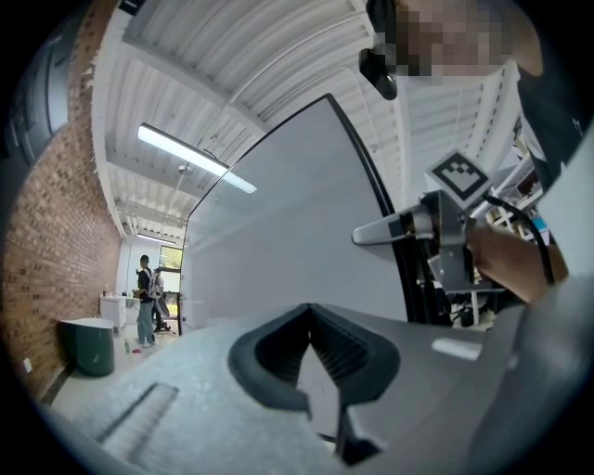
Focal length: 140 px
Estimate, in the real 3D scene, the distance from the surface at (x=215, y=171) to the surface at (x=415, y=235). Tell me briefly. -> 166.9 cm
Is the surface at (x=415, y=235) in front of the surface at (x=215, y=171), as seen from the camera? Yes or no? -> yes
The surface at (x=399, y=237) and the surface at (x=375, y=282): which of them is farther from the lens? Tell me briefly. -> The surface at (x=375, y=282) is the farther one.
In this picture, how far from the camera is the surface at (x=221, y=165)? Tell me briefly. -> Somewhere near 122.9 cm.
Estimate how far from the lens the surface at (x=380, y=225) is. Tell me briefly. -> About 14.7 cm.
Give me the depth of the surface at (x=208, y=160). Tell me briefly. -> I'd say 113.2 cm.
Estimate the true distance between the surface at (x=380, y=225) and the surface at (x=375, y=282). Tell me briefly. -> Looks like 6.9 cm.
